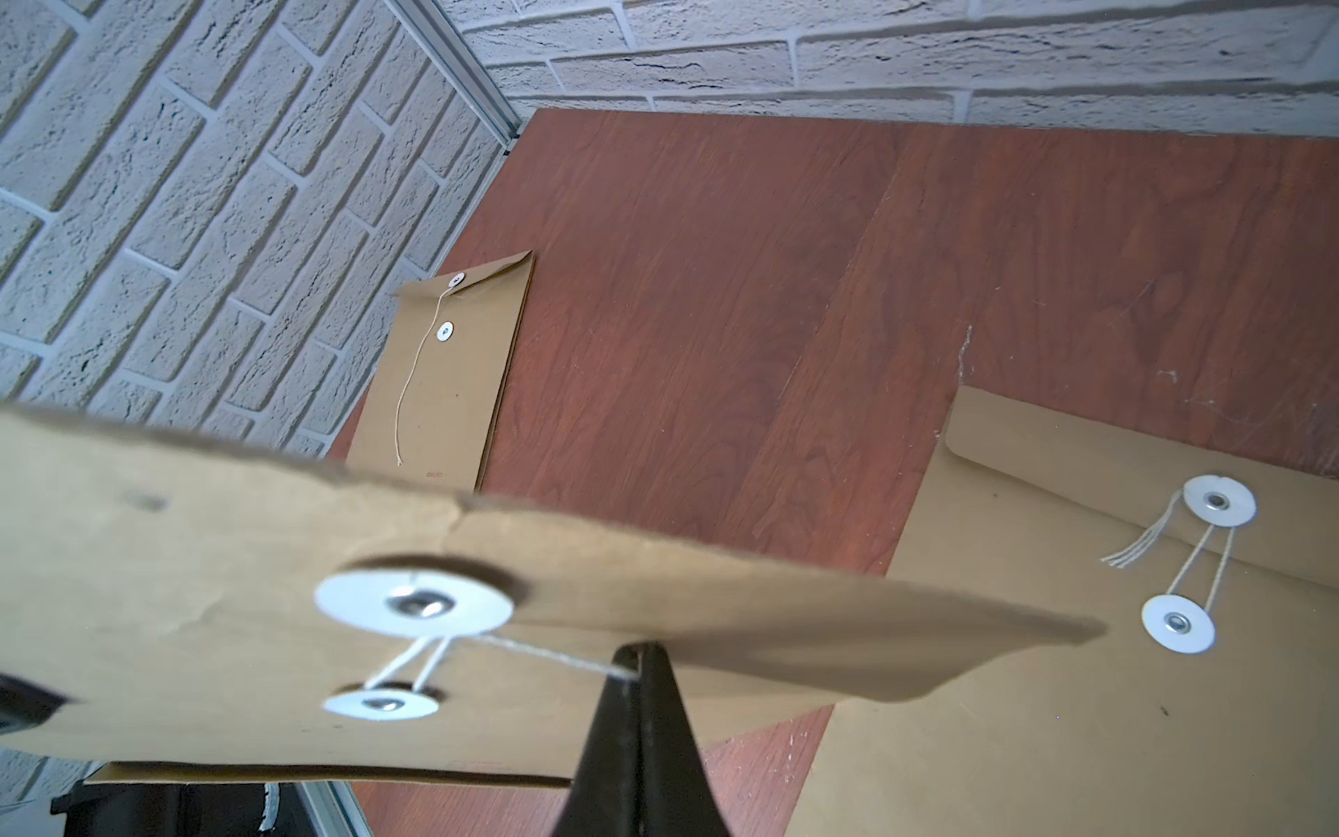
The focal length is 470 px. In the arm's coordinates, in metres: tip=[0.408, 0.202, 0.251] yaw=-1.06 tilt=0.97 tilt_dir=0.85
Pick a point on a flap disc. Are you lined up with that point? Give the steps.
Flap disc: at (415, 601)
Going straight down, the gripper lands at: (693, 672)
Gap right in the image ≈ -0.017 m
Gap up in the image ≈ 0.011 m
Image right, in the arm's axes = (cos(yaw), sin(yaw)) = (cos(-1.06), sin(-1.06)) = (0.489, -0.872)
Image up, in the arm's axes = (-sin(yaw), cos(yaw)) = (0.872, 0.489)
Move = gap right × image right + gap up × image up = -0.017 × (0.489, -0.872) + 0.011 × (0.872, 0.489) = (0.001, 0.020) m
New position = tip + move = (0.408, 0.202) + (0.001, 0.020) = (0.409, 0.222) m
Distance to move = √(0.001² + 0.020²) = 0.02002 m
Lined up (within 0.02 m)? 0.02002 ≥ 0.02, so no
